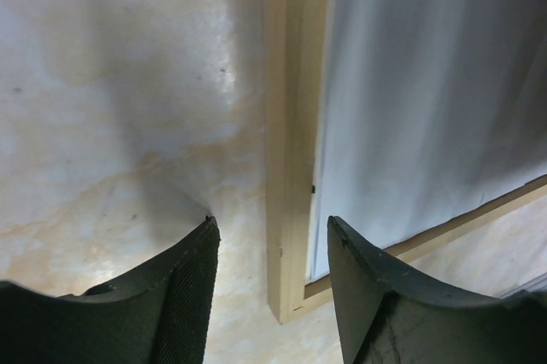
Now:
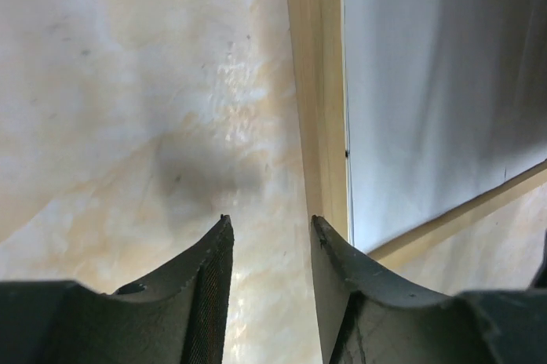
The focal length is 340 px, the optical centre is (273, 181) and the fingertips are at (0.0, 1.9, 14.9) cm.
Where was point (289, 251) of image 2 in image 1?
[254, 276]
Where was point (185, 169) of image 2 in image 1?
[142, 207]
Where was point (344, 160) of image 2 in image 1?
[310, 195]
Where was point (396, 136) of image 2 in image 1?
[377, 165]
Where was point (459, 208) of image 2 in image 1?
[432, 230]
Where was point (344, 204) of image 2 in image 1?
[306, 236]
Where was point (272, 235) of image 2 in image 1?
[237, 263]
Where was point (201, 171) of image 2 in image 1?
[161, 208]
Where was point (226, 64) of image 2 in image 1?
[195, 100]
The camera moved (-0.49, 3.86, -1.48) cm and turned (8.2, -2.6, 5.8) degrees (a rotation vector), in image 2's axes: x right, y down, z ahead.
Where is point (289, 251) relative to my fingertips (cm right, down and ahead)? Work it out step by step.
In image 1: (254, 276)
Lens distortion: small
Corrected for the turn = (254, 276) rotated by (-8.2, 2.6, -5.8) degrees = (282, 332)
Shift in y = 332 - 251 = 81 px
Pixels from centre = 332 - 181 = 151 px
Depth = (focal length · move down - pixels from centre · move ahead) / shift = (340 · 3.86 - 151 · (-1.48)) / 81 = (1312.4 - (-223.48)) / 81 = 1535.88 / 81 = 19.0 cm
Right of the camera = (x - centre x) · depth / focal length = (289 - 273) · 19.0 / 340 = 0.9 cm
Down from the camera = (y - centre y) · depth / focal length = (251 - 181) · 19.0 / 340 = 3.9 cm
From the fingertips = (right, down, depth) - fingertips = (0.9, 3.9, 19.0) - (0.0, 1.9, 14.9) = (0.9, 2.0, 4.1) cm
Between the fingers? no
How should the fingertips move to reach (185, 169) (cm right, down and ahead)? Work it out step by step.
In image 1: (142, 207)
Lens distortion: small
Corrected for the turn = (142, 207) rotated by (-8.2, 2.6, -5.8) degrees = (162, 269)
Shift in y = 269 - 169 = 100 px
Pixels from centre = 269 - 181 = 88 px
Depth = (focal length · move down - pixels from centre · move ahead) / shift = (340 · 3.86 - 88 · (-1.48)) / 100 = (1312.4 - (-130.24)) / 100 = 1442.64 / 100 = 14.4 cm
Right of the camera = (x - centre x) · depth / focal length = (185 - 273) · 14.4 / 340 = -3.7 cm
Down from the camera = (y - centre y) · depth / focal length = (169 - 181) · 14.4 / 340 = -0.5 cm
From the fingertips = (right, down, depth) - fingertips = (-3.7, -0.5, 14.4) - (0.0, 1.9, 14.9) = (-3.7, -2.4, -0.5) cm
Between the fingers? no
